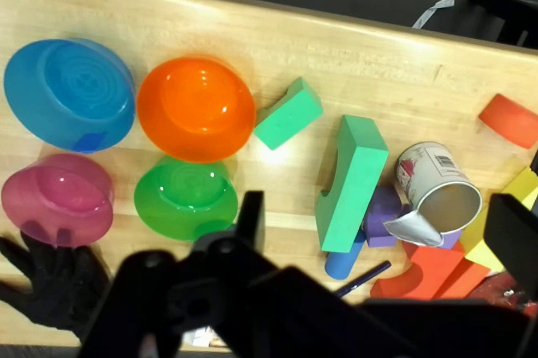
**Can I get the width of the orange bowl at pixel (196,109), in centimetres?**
Somewhere near 11.7 cm.

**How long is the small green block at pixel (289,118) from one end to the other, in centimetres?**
I'd say 7.8 cm.

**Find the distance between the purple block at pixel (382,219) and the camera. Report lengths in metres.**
0.482 m from the camera.

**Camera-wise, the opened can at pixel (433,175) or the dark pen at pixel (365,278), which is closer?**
Closer: the opened can

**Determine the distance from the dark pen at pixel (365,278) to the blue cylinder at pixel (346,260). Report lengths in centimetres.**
About 8.9 cm apart.

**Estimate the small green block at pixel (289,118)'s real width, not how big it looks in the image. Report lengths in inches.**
Roughly 1.6 in.

